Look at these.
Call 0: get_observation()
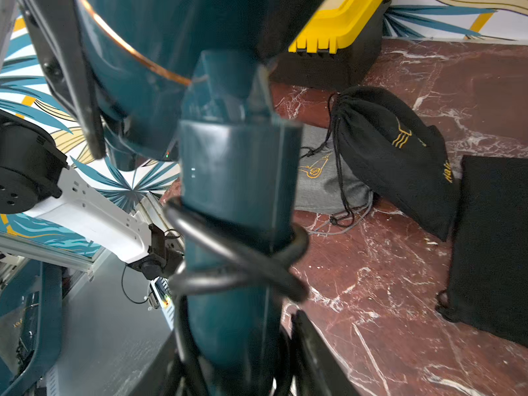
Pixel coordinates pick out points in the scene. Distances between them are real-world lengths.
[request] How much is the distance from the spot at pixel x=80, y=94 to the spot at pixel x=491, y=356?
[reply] Close to 47 centimeters.
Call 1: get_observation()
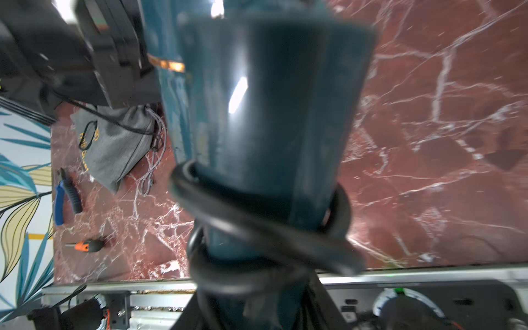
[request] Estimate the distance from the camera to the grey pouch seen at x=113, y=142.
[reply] It's 36 centimeters away.
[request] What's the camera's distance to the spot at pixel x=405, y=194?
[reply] About 23 centimeters from the camera.
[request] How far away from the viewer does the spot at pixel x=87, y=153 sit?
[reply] 38 centimeters.
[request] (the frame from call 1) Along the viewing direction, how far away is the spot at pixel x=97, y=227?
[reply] It's about 48 centimeters away.
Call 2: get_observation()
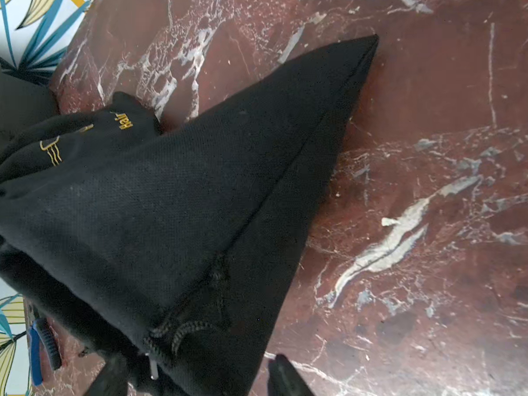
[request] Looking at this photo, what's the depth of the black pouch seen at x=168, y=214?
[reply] I'd estimate 13 centimeters.
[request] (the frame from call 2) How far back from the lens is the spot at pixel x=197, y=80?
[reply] It's 34 centimeters away.
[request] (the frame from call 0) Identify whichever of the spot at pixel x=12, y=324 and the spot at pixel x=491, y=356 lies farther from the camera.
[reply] Probably the spot at pixel x=12, y=324.
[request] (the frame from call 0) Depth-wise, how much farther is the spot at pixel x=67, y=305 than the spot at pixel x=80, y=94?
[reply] About 58 centimeters further away.
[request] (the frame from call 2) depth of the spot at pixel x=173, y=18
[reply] About 37 centimeters from the camera.
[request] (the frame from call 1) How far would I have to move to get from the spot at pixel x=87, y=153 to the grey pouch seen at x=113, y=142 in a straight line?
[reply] Just about 8 centimeters.
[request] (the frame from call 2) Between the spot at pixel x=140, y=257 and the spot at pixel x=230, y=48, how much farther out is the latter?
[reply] Roughly 20 centimeters farther from the camera.
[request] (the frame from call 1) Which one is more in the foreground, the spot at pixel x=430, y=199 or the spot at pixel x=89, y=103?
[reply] Should be the spot at pixel x=430, y=199.
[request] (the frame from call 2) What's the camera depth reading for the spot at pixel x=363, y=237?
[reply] 25 centimeters or so.
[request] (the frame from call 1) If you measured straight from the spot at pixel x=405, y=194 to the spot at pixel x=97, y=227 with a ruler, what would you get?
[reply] They're about 66 centimeters apart.
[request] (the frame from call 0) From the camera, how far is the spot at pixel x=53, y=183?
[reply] Maybe 25 centimeters.
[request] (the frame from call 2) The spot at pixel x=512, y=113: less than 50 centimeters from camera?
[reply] yes
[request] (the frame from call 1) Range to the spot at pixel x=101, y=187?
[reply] Looks like 48 centimeters.
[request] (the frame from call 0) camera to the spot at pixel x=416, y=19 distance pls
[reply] It's 55 centimeters away.
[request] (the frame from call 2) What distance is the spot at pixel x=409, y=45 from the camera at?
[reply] 24 centimeters from the camera.
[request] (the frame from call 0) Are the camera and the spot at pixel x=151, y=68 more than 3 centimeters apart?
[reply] yes
